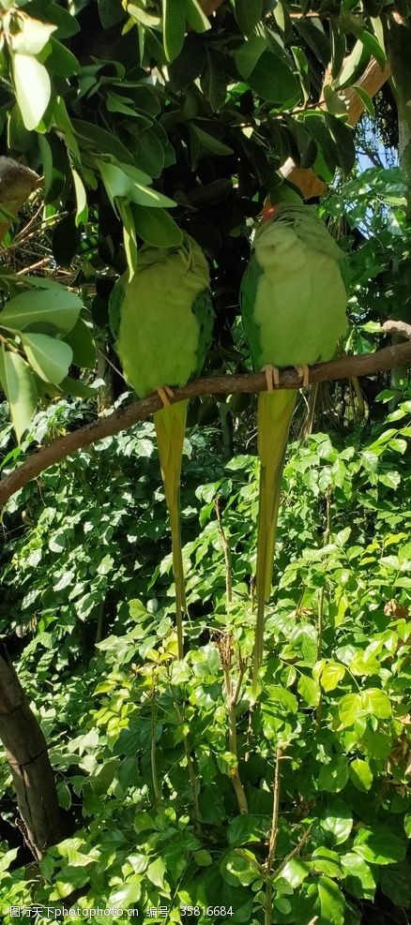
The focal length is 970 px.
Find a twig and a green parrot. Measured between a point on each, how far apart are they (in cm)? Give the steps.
Twig: pixel (231, 713), depth ≈ 113.8 cm
Green parrot: pixel (285, 338), depth ≈ 106.0 cm
Difference in the image plane ≈ 43.5 cm
Depth difference = 113.8 - 106.0 = 7.8 cm
Straight-line distance = sqrt(difference in the image plane^2 + depth difference^2) = sqrt(43.5^2 + 7.8^2) = 44.2 cm
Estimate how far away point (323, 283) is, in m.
1.066
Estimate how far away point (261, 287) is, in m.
1.042
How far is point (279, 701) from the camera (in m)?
1.152
